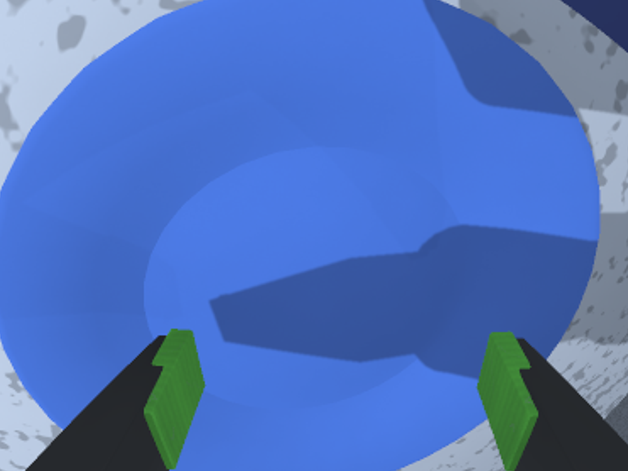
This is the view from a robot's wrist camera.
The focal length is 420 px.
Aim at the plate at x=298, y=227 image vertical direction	up
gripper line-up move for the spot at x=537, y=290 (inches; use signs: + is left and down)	[-2.7, -0.1]
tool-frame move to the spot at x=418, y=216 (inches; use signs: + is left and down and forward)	[-0.9, -1.2, 1.1]
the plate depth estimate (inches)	4.4
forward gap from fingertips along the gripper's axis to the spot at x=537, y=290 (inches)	1.3
